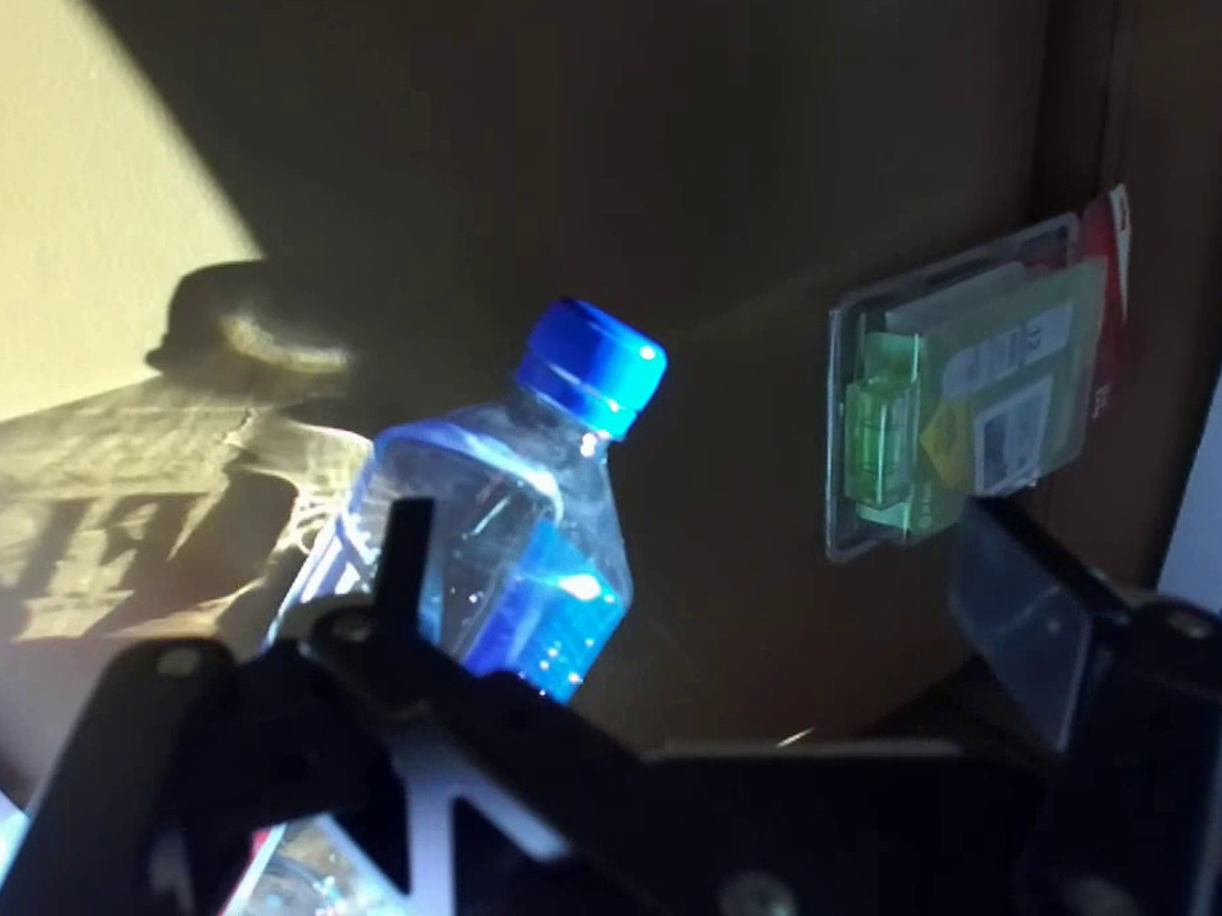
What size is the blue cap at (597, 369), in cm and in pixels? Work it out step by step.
True span ≈ 3.1 cm
Edge pixels: (532, 330), (648, 400)
Span in pixels = √((648 − 532)² + (400 − 330)²) = 135 px
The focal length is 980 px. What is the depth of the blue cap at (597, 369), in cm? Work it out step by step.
Distance from the camera = focal length × true span / span in pixels = 980 × 3.1 / 135 = 22.5 cm
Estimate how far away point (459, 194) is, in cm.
25.2
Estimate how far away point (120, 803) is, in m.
0.086
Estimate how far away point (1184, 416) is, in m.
0.419
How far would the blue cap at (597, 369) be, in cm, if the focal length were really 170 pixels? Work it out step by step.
Distance from the camera = focal length × true span / span in pixels = 170 × 3.1 / 135 = 3.9 cm
